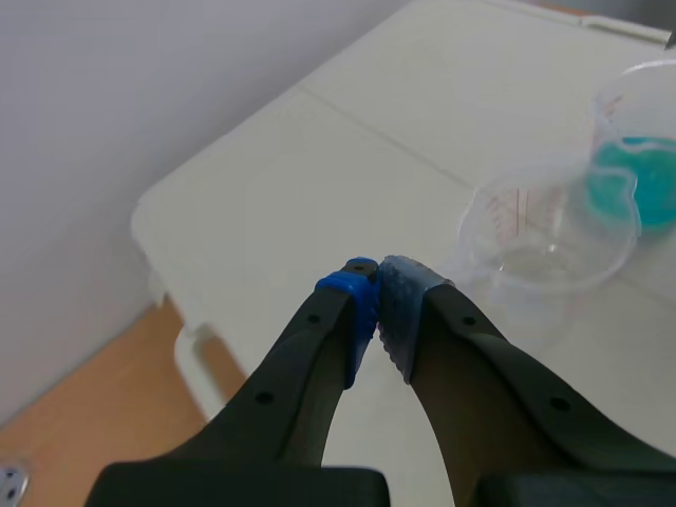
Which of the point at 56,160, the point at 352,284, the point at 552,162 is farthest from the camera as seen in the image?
the point at 56,160

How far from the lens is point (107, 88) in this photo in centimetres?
49.0

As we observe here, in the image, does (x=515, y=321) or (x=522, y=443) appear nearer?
(x=522, y=443)

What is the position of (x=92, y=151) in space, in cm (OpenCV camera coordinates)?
(-31.3, -13.8, 51.7)

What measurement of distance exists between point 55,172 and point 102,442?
0.38 meters

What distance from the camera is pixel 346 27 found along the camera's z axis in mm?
660

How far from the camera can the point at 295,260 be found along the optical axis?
0.39 meters

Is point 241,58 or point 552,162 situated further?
point 241,58

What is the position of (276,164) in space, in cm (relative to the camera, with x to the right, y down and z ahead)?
(-7.4, -11.0, 47.1)

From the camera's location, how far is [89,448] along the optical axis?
0.58 m

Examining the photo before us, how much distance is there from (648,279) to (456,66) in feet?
1.05

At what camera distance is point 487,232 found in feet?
1.16

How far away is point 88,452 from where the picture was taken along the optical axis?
0.58 meters

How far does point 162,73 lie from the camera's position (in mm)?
522

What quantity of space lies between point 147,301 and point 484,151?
576 mm

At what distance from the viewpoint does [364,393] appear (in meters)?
0.30

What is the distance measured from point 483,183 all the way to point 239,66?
15.60 inches

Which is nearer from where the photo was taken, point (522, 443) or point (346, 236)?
point (522, 443)

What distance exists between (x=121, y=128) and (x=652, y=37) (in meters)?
0.62

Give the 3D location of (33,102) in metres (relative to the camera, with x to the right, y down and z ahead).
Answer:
(-0.339, -0.175, 0.452)

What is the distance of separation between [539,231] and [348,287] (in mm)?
290

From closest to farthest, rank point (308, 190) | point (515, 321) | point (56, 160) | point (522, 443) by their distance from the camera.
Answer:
point (522, 443), point (515, 321), point (308, 190), point (56, 160)

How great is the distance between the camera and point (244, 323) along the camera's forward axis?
361 mm
